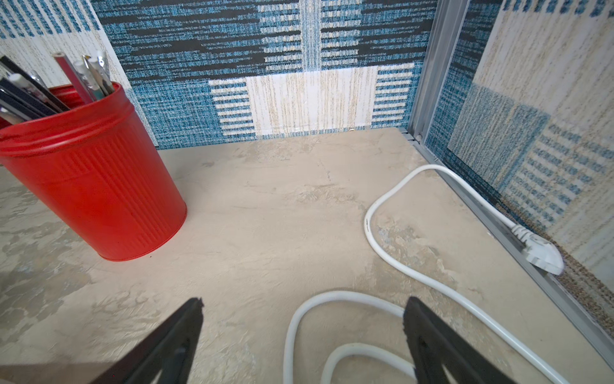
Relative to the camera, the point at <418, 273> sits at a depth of 0.213 m.
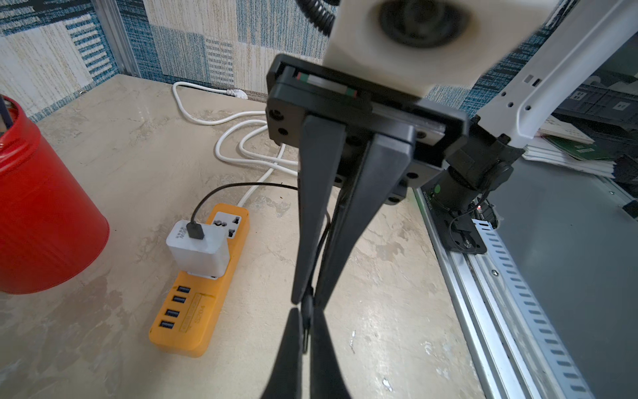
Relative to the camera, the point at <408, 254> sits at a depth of 0.339 m.
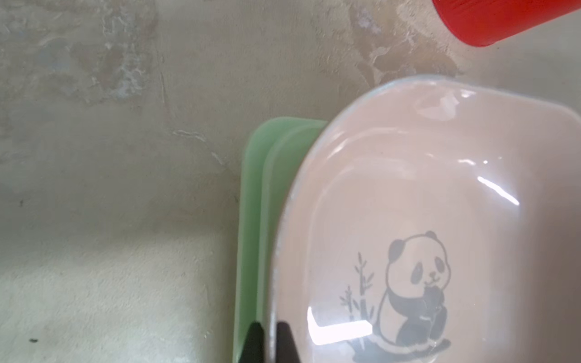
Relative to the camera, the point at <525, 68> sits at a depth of 0.294 m.
